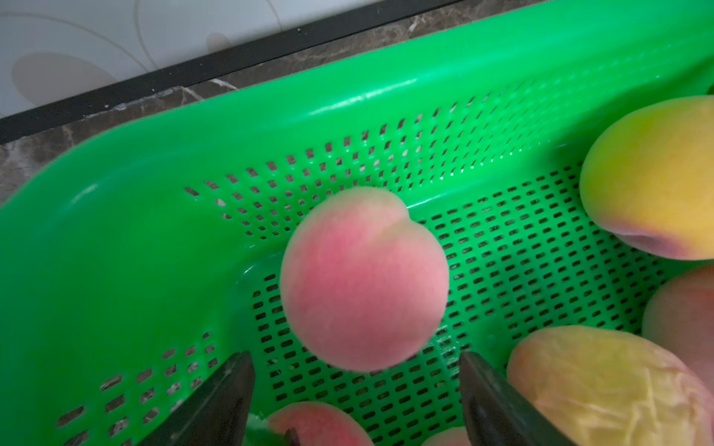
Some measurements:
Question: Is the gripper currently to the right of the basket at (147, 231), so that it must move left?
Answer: yes

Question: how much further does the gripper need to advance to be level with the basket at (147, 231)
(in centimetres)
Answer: 1.5 cm

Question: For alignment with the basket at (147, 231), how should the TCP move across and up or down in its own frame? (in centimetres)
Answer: left 7.3 cm, up 4.6 cm

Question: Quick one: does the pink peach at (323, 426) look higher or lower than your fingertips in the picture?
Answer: lower

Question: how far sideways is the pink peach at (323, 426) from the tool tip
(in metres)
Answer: left 0.014 m

